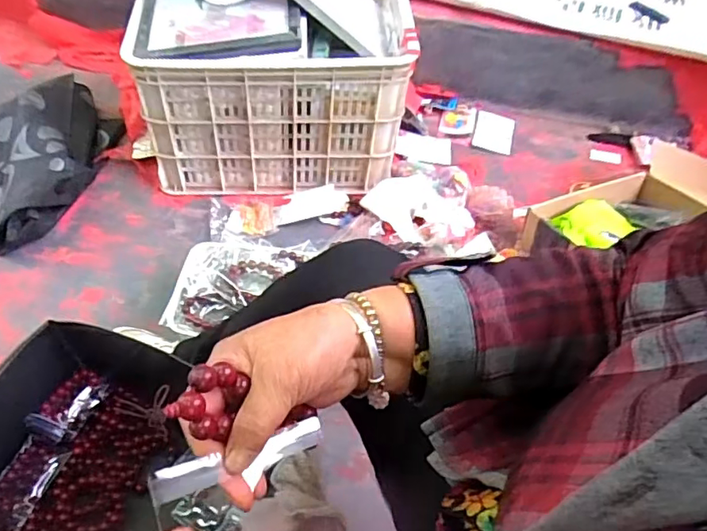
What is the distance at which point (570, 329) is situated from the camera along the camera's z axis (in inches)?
13.60

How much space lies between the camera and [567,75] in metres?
1.31

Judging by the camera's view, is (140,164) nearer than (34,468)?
No

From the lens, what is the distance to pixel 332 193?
3.775ft

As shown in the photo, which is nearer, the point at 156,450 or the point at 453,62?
the point at 156,450

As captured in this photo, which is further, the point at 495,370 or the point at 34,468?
the point at 34,468

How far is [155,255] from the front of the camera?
1.03 m

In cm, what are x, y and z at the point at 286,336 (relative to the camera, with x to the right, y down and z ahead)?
(-3.9, 4.1, 30.1)

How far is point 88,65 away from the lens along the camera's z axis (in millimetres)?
1441

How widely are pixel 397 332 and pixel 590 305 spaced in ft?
0.40

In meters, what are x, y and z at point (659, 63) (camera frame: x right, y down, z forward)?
(0.633, -0.417, 1.266)

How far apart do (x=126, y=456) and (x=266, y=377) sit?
0.58m

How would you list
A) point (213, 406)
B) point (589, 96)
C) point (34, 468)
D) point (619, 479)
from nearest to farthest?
1. point (619, 479)
2. point (213, 406)
3. point (34, 468)
4. point (589, 96)

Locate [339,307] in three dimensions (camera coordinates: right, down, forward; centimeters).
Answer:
(-1.1, 2.6, 32.6)

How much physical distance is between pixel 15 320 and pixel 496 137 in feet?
3.57

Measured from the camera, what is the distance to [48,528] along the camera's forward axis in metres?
0.66

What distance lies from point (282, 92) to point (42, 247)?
0.56 meters

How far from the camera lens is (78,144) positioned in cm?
112.4

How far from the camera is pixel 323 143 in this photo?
1076 mm

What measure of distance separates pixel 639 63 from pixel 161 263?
1.09 metres

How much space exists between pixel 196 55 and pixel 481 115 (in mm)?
710

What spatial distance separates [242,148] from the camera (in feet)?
3.53

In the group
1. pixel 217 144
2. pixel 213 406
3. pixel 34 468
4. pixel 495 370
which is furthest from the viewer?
pixel 217 144
